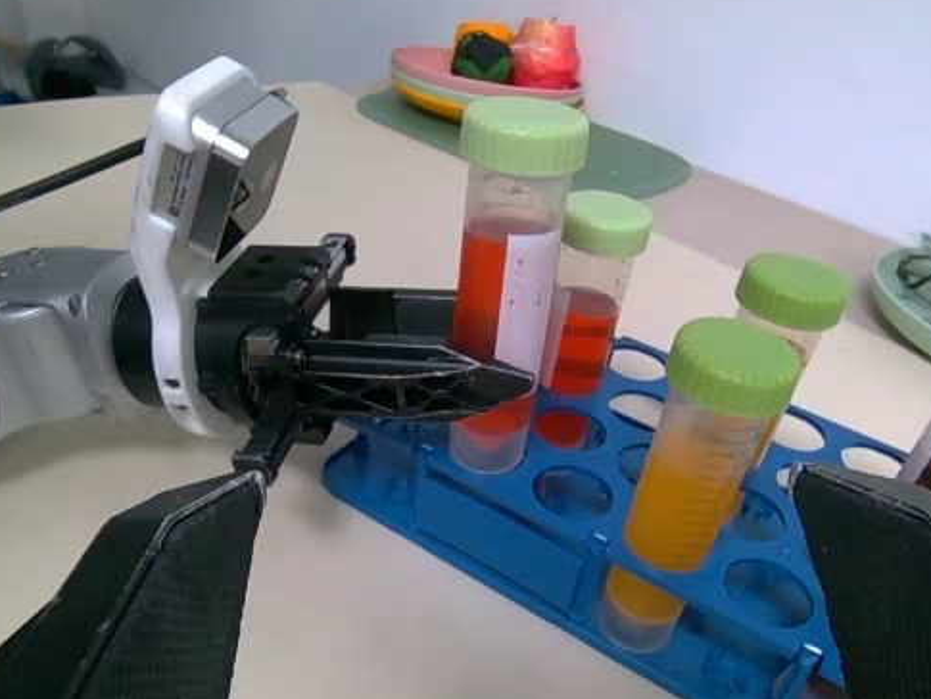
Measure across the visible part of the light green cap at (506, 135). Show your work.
Physical size: about 3.5 cm
Endpoints: (461, 130), (587, 144)
Size in the image = sqrt((587 - 461)^2 + (144 - 130)^2) = 127 px
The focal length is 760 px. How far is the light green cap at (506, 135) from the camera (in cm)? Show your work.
Distance from the camera = focal length * physical size / size in the image = 760 * 3.5 / 127 = 20.9 cm
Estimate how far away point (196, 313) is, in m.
0.239
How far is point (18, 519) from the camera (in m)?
0.291
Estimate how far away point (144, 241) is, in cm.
21.7
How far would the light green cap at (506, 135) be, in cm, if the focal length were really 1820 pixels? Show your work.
Distance from the camera = focal length * physical size / size in the image = 1820 * 3.5 / 127 = 50.2 cm
